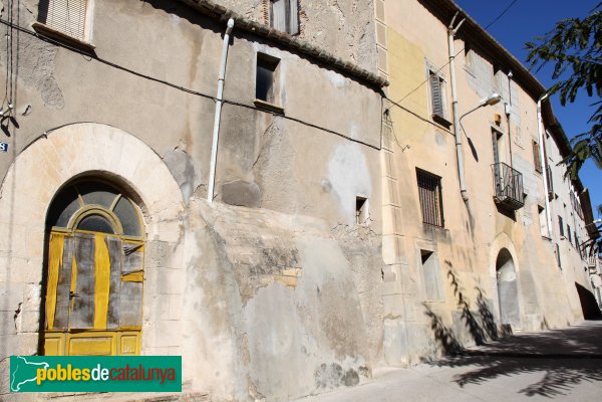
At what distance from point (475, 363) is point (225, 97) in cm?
626

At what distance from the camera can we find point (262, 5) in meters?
11.4

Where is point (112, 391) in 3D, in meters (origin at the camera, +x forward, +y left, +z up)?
(6.44, 2.14, -2.16)

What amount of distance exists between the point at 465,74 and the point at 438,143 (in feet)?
10.0

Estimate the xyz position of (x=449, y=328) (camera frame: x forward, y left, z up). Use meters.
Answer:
(11.55, -3.04, -2.59)

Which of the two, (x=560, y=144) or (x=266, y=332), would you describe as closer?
(x=266, y=332)

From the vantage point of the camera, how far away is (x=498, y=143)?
16.7 m

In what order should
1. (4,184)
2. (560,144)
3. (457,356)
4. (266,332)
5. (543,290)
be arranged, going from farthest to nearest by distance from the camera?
(560,144) > (543,290) > (457,356) > (266,332) > (4,184)

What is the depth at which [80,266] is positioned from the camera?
6.62 metres

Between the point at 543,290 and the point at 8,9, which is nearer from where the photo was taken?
the point at 8,9

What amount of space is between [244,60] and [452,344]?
696 centimetres

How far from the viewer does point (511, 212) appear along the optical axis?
53.5 feet

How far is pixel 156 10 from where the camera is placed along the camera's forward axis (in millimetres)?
7641

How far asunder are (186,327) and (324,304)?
2043 millimetres

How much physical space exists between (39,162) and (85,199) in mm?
811

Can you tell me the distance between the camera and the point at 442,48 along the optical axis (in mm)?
14219

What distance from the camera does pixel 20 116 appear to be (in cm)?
610

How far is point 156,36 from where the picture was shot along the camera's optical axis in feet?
24.9

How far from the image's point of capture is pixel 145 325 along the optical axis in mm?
7070

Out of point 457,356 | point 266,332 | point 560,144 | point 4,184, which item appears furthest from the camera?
point 560,144

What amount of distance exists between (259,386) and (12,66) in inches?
177

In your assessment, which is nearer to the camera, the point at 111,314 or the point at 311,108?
the point at 111,314

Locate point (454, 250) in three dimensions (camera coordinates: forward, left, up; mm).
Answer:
(12594, -3404, -1105)
